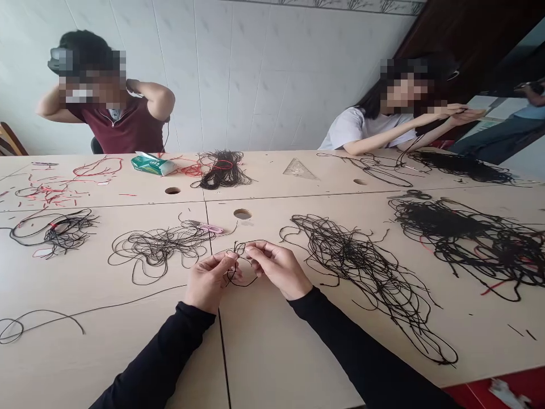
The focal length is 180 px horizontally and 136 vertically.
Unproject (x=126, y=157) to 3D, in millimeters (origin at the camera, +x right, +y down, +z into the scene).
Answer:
(-679, -300, 701)

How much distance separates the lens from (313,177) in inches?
30.69

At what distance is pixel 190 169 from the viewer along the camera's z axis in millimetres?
679

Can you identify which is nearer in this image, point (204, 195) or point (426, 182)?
point (204, 195)

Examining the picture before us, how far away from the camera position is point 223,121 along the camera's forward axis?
165.0cm

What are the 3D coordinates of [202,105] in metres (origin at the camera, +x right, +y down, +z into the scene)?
(-0.613, -1.157, 1.471)

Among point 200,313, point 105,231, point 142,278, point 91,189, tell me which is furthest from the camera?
point 91,189

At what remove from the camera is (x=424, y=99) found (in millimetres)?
1014

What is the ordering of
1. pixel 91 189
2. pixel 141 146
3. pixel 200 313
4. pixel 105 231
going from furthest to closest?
pixel 141 146, pixel 91 189, pixel 105 231, pixel 200 313

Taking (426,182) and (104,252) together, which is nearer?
(104,252)

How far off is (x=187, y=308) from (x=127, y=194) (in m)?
0.496

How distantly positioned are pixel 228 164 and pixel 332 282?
2.110ft

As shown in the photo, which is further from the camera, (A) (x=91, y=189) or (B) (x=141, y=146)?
(B) (x=141, y=146)

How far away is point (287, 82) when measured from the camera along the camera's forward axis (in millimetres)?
1531

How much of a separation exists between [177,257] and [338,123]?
3.860 feet

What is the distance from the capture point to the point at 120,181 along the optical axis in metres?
0.535

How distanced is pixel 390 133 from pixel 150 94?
105.4cm

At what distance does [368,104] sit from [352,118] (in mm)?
108

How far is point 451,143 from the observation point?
136.22 inches

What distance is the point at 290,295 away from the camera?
10.94 inches

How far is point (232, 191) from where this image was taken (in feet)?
1.952

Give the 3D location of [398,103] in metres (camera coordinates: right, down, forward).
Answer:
(0.526, -0.591, 0.963)

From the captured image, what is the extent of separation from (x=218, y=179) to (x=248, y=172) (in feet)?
0.471
